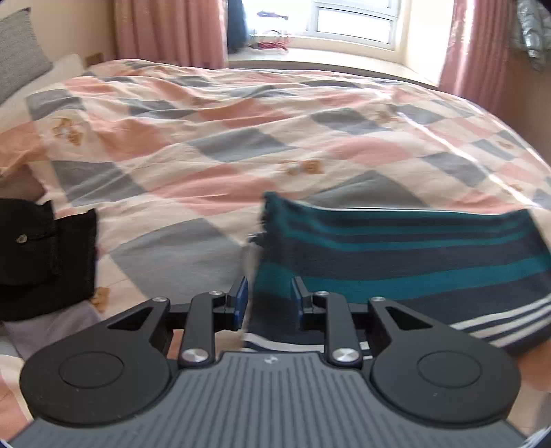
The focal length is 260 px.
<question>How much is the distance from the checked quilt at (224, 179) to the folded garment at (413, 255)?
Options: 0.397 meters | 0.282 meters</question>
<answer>0.282 meters</answer>
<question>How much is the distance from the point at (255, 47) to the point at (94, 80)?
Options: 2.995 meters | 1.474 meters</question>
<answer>1.474 meters</answer>
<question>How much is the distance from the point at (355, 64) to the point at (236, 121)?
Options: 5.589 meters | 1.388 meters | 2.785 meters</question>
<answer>1.388 meters</answer>
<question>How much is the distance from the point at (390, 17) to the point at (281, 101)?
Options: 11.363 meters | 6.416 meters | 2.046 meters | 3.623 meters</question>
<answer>2.046 meters</answer>
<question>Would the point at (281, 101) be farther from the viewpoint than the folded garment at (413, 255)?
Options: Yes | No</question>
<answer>Yes</answer>
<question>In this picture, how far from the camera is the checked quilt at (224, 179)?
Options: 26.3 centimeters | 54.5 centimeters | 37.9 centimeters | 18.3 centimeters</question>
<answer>37.9 centimeters</answer>
